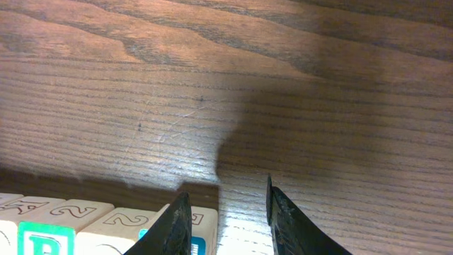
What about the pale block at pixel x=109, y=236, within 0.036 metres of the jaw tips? No
